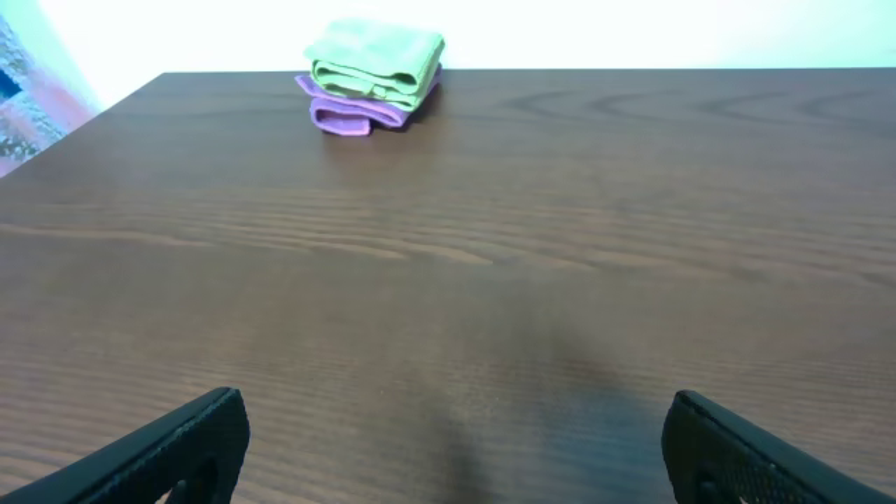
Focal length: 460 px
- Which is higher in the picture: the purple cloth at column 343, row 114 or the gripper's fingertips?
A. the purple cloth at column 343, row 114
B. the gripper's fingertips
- A
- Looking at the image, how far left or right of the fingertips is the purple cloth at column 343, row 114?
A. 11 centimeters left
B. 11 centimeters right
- A
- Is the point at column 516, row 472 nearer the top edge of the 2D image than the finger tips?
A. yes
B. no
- B
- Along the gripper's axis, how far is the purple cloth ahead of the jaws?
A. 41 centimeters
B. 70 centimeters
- A
